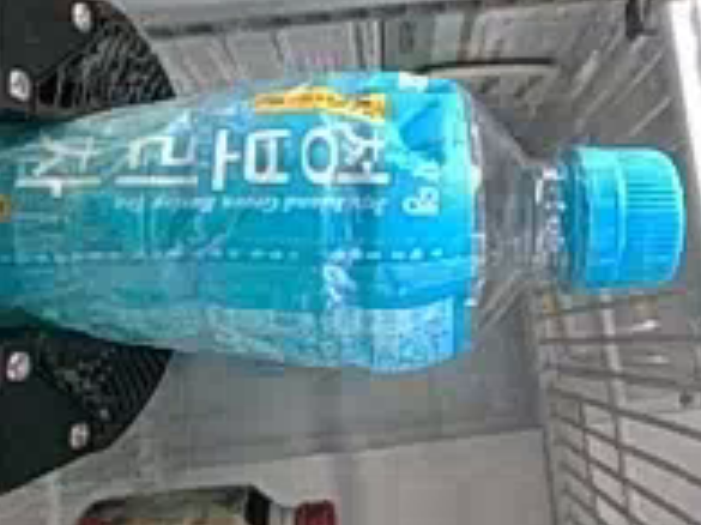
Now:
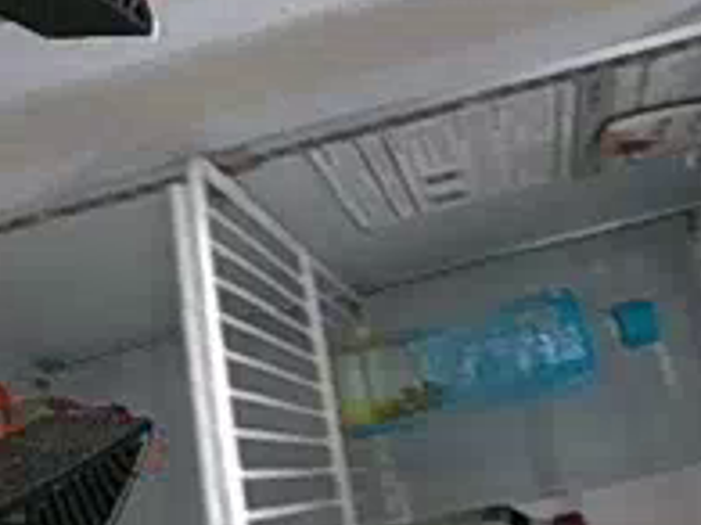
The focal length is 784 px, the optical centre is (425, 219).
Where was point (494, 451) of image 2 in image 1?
[274, 396]
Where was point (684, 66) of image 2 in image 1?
[517, 23]
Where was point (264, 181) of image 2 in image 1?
out of view
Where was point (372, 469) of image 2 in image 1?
hidden
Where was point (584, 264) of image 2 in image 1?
hidden
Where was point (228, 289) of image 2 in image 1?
out of view
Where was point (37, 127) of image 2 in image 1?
out of view
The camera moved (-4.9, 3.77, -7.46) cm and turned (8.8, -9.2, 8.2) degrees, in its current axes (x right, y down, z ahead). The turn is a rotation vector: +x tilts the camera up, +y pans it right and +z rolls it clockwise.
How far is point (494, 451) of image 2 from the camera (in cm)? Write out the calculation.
In image 1: (274, 396)
Lens distortion: small
With the camera's turn undone = (274, 396) rotated by (-8.8, 9.2, -8.2) degrees = (434, 536)
Parallax in y = 536 - 451 = 85 px
Pixels from centre = 536 - 219 = 317 px
Depth = (focal length * move down - pixels from centre * move ahead) / parallax = (784 * 3.77 - 317 * (-7.46)) / 85 = (2955.68 - (-2364.82)) / 85 = 5320.5 / 85 = 62.6 cm
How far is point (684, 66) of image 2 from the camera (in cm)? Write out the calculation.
In image 1: (517, 23)
Lens distortion: small
With the camera's turn undone = (517, 23) rotated by (-8.8, 9.2, -8.2) degrees = (623, 123)
Parallax in x = 623 - 684 = -61 px
Pixels from centre = 623 - 425 = 198 px
Depth = (focal length * move right - pixels from centre * move ahead) / parallax = (784 * (-4.9) - 198 * (-7.46)) / (-61) = (-3841.6 - (-1477.08)) / (-61) = -2364.52 / (-61) = 38.8 cm
